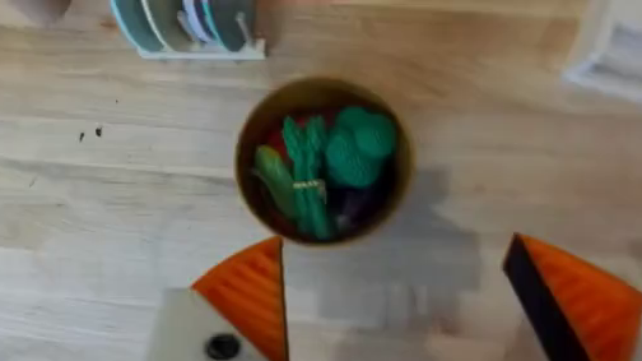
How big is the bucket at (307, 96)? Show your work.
Actual size ~ 13.7 cm
Edges: (236, 162), (412, 162)
Size in pixels = 412 - 236 = 176 px
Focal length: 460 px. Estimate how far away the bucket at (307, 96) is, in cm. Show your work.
Distance from the camera = focal length * actual size / size in pixels = 460 * 13.7 / 176 = 35.8 cm
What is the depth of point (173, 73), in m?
0.472
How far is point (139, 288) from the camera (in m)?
0.475
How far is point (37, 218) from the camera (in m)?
0.487
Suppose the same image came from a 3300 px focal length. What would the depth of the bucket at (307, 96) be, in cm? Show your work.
Distance from the camera = focal length * actual size / size in pixels = 3300 * 13.7 / 176 = 256.9 cm
